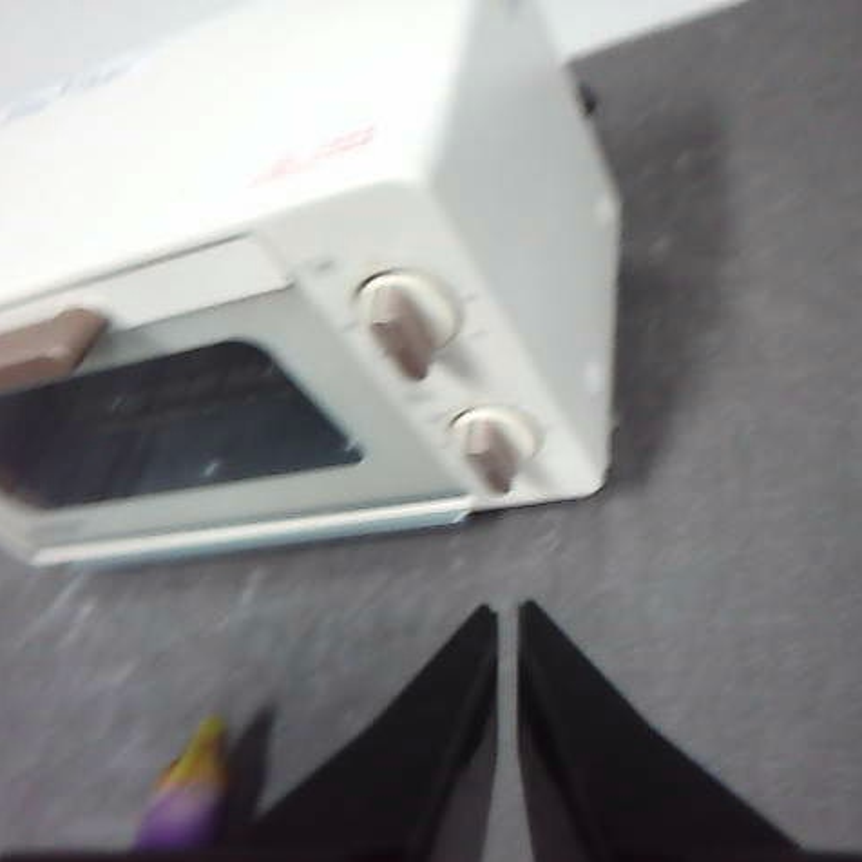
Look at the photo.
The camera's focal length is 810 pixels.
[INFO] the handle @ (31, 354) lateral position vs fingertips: Left: 16.9 centimeters.
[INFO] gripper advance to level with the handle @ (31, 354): 18.0 centimeters.
